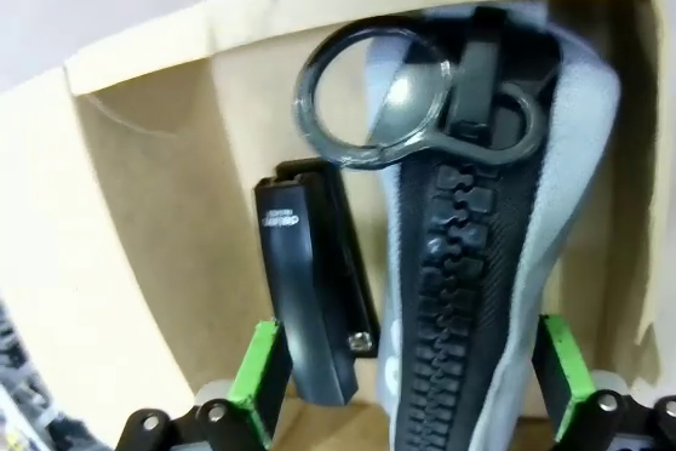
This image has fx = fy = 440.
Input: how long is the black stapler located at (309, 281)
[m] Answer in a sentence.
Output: In real life, the black stapler located at (309, 281) is about 0.121 m long.
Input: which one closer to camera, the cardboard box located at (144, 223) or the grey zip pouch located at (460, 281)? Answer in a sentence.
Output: For the cardboard box located at (144, 223) versus the grey zip pouch located at (460, 281), closer to the camera is the grey zip pouch.
